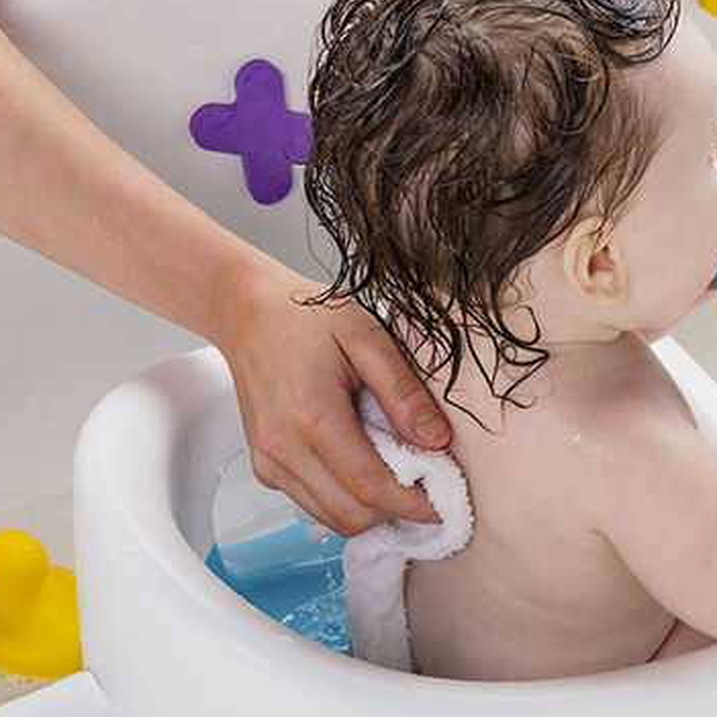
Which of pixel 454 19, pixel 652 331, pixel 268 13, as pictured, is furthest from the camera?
pixel 268 13

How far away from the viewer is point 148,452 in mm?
900

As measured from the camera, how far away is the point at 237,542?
117cm

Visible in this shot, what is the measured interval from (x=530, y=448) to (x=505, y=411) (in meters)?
0.02

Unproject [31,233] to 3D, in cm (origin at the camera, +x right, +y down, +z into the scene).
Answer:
(-19, -7, 103)

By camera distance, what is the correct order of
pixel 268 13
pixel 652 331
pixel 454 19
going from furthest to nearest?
pixel 268 13 > pixel 652 331 > pixel 454 19

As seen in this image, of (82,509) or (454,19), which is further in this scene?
(82,509)

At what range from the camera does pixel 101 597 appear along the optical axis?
2.92 feet

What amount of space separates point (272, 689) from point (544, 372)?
0.19m

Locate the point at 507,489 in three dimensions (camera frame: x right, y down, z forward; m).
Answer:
(0.07, 0.06, 0.87)

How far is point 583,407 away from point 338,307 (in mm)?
140

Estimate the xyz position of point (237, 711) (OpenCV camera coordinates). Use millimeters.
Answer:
(-56, 165, 839)

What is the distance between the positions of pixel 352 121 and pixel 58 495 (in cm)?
63

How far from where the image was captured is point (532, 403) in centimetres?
84

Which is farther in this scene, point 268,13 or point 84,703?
point 268,13

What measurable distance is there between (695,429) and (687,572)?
0.07 meters

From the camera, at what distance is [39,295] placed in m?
1.24

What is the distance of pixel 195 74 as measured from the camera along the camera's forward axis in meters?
1.18

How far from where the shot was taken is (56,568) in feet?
3.95

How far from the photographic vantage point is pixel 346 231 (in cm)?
85

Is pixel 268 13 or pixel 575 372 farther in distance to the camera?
pixel 268 13

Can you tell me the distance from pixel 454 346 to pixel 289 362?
104 mm

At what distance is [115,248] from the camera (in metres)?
1.01
